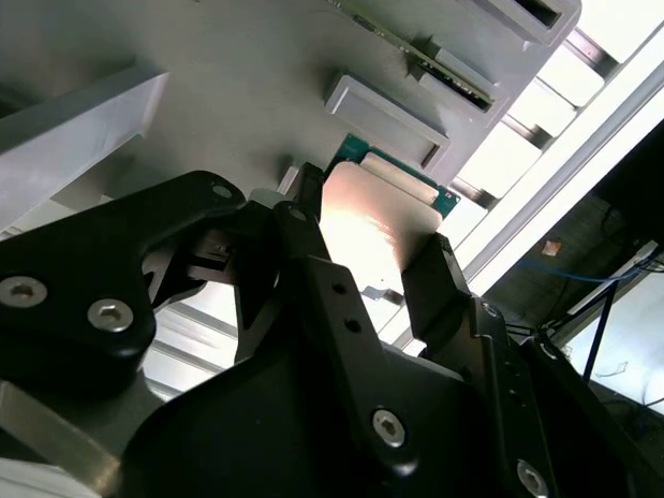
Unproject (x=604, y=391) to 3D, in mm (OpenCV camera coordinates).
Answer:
(892, 465, 1374)

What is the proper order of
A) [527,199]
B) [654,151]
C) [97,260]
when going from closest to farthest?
[97,260], [527,199], [654,151]

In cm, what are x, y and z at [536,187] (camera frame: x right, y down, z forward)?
(10.8, -3.3, 22.3)

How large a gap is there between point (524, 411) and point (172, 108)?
187 millimetres

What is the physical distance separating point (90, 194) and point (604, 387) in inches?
62.52

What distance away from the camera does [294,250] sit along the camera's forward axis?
0.097 meters

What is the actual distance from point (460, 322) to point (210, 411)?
80 mm

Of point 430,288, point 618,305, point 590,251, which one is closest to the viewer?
point 430,288

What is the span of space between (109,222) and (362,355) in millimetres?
55

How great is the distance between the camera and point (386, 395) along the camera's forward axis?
6.9 centimetres

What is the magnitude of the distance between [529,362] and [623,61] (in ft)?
0.537

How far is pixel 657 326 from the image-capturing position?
1186 mm

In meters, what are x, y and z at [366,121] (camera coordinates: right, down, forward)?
(0.015, -0.056, 0.187)

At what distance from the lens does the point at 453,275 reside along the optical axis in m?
0.134

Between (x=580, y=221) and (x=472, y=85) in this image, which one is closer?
(x=472, y=85)

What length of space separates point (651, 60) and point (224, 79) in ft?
0.633

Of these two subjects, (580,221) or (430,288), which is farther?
(580,221)

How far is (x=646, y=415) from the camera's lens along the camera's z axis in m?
1.487

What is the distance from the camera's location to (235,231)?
0.105 metres

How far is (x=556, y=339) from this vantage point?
1.220 m

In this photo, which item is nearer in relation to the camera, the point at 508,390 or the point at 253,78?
the point at 508,390

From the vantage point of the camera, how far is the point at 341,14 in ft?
0.574

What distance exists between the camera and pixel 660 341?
121.9 cm
